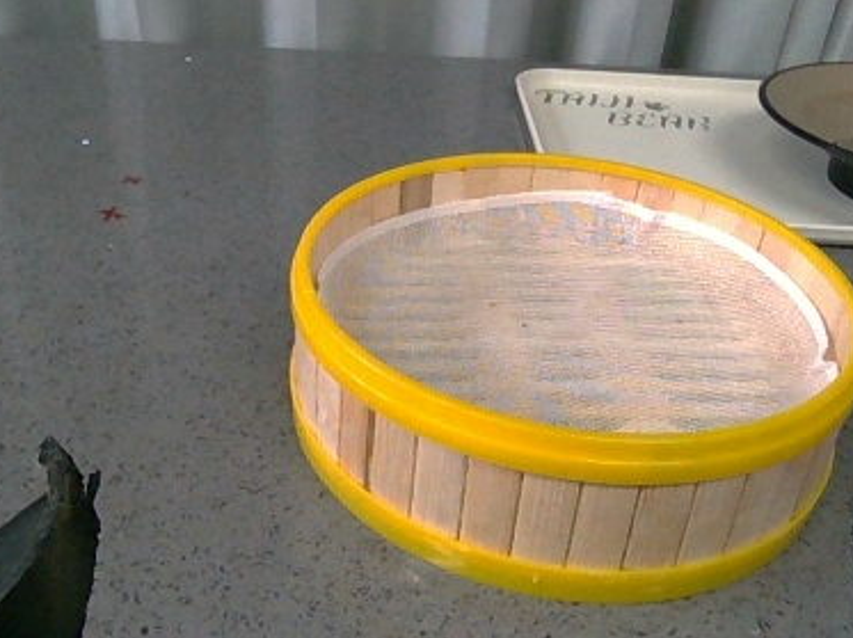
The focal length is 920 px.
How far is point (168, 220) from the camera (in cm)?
51.3
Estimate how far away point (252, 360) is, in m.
0.40
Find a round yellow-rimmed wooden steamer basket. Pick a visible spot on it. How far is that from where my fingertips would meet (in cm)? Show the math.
Where the fingertips would meet: pixel (465, 515), depth ~ 10.2 cm
Round yellow-rimmed wooden steamer basket: pixel (520, 504), depth ~ 28.1 cm
Ahead = object depth - fingertip depth = 28.1 - 10.2 = 17.9 cm
Right of the fingertips ~ 3.3 cm
Down from the fingertips ~ 3.5 cm
Distance = sqrt(ahead**2 + right**2 + down**2) = sqrt(17.9**2 + 3.3**2 + 3.5**2) = 18.5 cm
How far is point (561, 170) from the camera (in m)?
0.45
